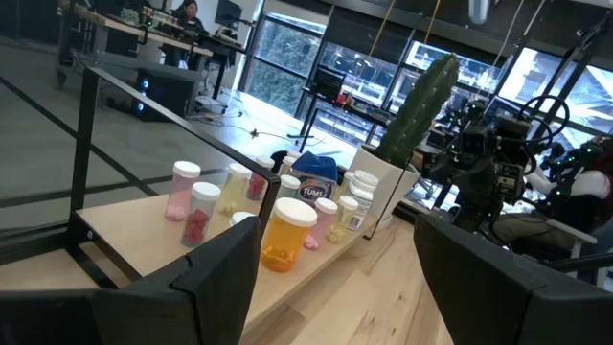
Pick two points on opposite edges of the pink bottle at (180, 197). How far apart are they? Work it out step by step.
Physical span: about 6.5 cm
Opposite edges: (176, 220), (188, 162)
Apparent span = sqrt((188 - 176)^2 + (220 - 162)^2) = 59 px
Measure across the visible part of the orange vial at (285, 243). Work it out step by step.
Physical span: about 7.7 cm
Opposite edges: (276, 272), (299, 200)
Apparent span = sqrt((299 - 276)^2 + (272 - 200)^2) = 76 px
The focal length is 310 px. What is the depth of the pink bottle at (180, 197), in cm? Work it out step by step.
Depth = focal length * physical span / apparent span = 310 * 6.5 / 59 = 34.2 cm
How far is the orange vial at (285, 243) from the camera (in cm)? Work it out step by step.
Depth = focal length * physical span / apparent span = 310 * 7.7 / 76 = 31.4 cm
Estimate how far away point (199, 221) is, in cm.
30.1
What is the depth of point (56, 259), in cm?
29.0
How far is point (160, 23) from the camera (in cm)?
319.8
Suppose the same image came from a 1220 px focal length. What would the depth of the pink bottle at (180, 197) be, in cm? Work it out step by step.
Depth = focal length * physical span / apparent span = 1220 * 6.5 / 59 = 134.4 cm
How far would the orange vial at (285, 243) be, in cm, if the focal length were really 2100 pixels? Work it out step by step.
Depth = focal length * physical span / apparent span = 2100 * 7.7 / 76 = 212.8 cm
